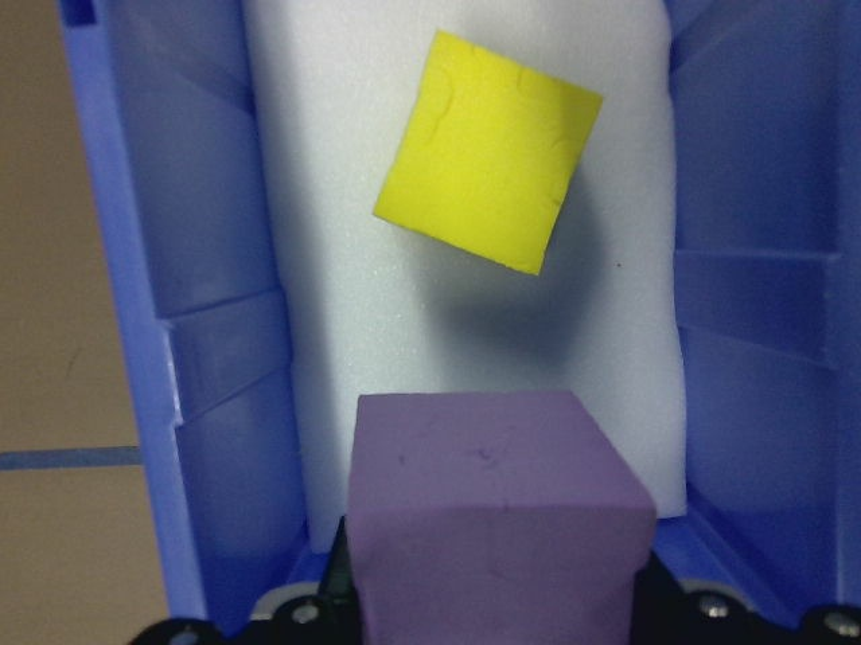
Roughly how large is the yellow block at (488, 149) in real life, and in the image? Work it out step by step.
Real size ~ 6.2 cm
Opposite edges: (453, 245), (520, 64)
Size in the image = sqrt((520 - 453)**2 + (245 - 64)**2) = 193 px
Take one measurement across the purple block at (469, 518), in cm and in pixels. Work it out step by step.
Real size ~ 6.1 cm
Opposite edges: (347, 518), (654, 518)
Size in the image = 654 - 347 = 307 px
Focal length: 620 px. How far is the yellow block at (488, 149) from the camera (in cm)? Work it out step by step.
Distance from the camera = focal length * real size / size in the image = 620 * 6.2 / 193 = 19.9 cm
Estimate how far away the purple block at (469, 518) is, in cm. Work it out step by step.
Distance from the camera = focal length * real size / size in the image = 620 * 6.1 / 307 = 12.3 cm
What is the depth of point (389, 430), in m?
0.150
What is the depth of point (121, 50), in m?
0.163
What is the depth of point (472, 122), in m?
0.204
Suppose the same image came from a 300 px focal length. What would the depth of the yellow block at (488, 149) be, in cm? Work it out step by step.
Distance from the camera = focal length * real size / size in the image = 300 * 6.2 / 193 = 9.6 cm
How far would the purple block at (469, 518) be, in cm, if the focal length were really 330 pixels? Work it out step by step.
Distance from the camera = focal length * real size / size in the image = 330 * 6.1 / 307 = 6.6 cm
